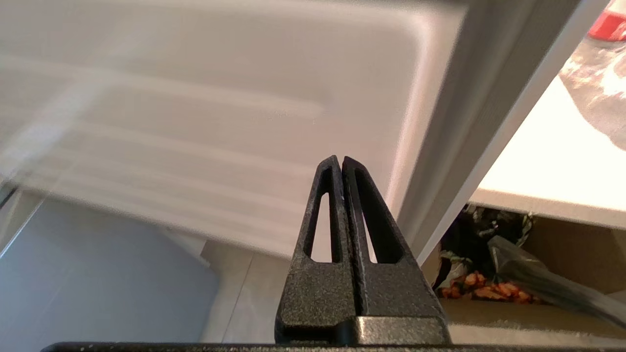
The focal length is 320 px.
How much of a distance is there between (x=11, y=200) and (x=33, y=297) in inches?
6.78

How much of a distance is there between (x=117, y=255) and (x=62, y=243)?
0.454 feet

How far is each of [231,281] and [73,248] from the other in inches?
25.53

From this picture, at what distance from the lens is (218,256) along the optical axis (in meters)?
1.205

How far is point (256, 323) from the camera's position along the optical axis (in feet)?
3.540

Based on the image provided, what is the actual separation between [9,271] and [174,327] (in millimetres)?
546

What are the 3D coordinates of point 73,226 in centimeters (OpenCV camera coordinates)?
(-44.9, 9.0, 57.4)

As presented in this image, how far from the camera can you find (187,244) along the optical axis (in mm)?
975

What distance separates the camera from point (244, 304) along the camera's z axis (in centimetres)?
111.3

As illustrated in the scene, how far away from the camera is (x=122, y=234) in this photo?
69.3 cm

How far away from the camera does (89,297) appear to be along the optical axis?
0.623 meters

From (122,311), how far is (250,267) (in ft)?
1.667

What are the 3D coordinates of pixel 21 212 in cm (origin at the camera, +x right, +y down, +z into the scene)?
(-46.3, 5.6, 48.6)

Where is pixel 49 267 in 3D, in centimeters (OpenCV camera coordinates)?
(-46.4, 15.6, 53.6)

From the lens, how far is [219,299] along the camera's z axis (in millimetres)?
1127

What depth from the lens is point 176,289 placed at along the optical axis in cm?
91.8

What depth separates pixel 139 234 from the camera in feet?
2.461
